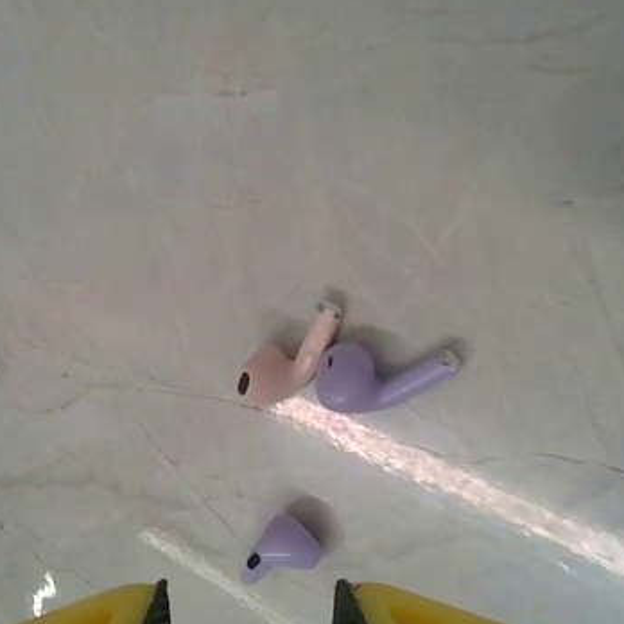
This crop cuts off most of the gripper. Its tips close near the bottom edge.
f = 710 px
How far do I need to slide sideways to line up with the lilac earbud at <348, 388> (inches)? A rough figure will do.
1 inch to the right
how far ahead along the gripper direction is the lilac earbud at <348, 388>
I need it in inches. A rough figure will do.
around 3 inches
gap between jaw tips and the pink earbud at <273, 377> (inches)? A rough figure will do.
around 3 inches
